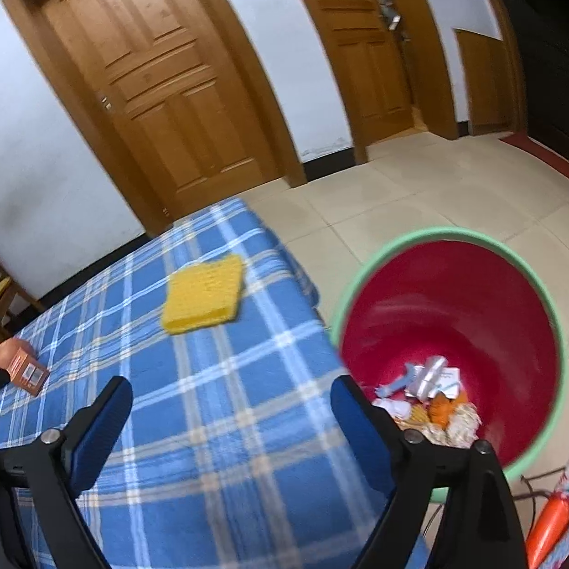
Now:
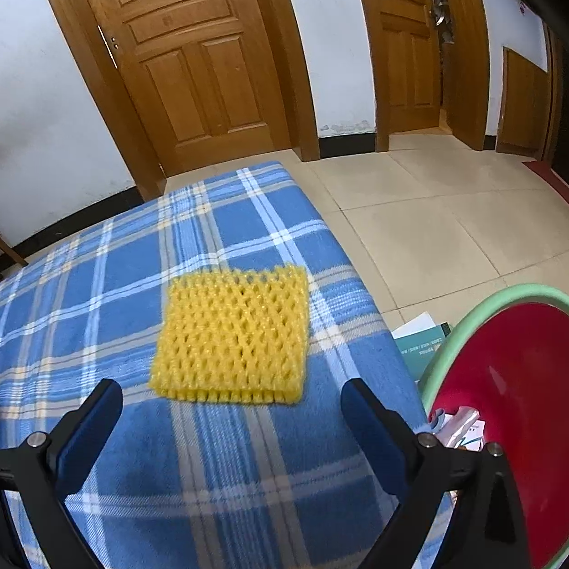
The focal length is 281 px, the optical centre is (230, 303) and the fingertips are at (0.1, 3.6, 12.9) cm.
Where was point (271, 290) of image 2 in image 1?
[222, 269]
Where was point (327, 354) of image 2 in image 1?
[253, 294]
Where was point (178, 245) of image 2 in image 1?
[176, 259]
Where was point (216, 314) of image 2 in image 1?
[194, 286]
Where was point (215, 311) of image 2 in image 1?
[194, 284]
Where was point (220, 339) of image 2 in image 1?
[197, 297]
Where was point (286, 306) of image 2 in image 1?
[228, 273]
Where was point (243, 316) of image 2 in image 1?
[208, 284]
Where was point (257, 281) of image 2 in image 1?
[216, 267]
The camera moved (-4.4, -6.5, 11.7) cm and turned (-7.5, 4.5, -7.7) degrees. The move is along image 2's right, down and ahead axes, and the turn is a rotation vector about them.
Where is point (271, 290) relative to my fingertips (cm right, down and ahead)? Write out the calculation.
Match in image 1: (222, 269)
Lens distortion: small
Corrected for the turn = (222, 269) rotated by (7.5, -4.5, 7.7) degrees = (207, 228)
Shift in x = 207 - 271 = -64 px
Pixels from centre = 207 - 230 = -23 px
Depth = (focal length × move right - pixels from centre × move ahead) / shift = (281 × (-4.4) - (-23) × 11.7) / (-64) = (-1236.4 - (-269.1)) / (-64) = -967.3 / (-64) = 15.1 cm
Right of the camera = (x - centre x) × depth / focal length = (271 - 230) × 15.1 / 281 = 2.2 cm
Down from the camera = (y - centre y) × depth / focal length = (290 - 303) × 15.1 / 281 = -0.7 cm
Offset = (right, down, depth) - fingertips = (2.2, -0.7, 15.1) - (0.1, 3.6, 12.9) = (2.1, -4.3, 2.2) cm
Is that point where the fingertips would close? no
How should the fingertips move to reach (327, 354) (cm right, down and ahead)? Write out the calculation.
Match in image 1: (253, 294)
Lens distortion: small
Corrected for the turn = (253, 294) rotated by (7.5, -4.5, 7.7) degrees = (235, 259)
Shift in y = 259 - 354 = -95 px
Pixels from centre = 259 - 303 = -44 px
Depth = (focal length × move down - pixels from centre × move ahead) / shift = (281 × (-6.5) - (-44) × 11.7) / (-95) = (-1826.5 - (-514.8)) / (-95) = -1311.7 / (-95) = 13.8 cm
Right of the camera ≈ 5.1 cm
Down from the camera ≈ 2.6 cm
Offset = (right, down, depth) - fingertips = (5.1, 2.6, 13.8) - (0.1, 3.6, 12.9) = (5.0, -1.0, 0.9) cm
Is that point where the fingertips would close? maybe
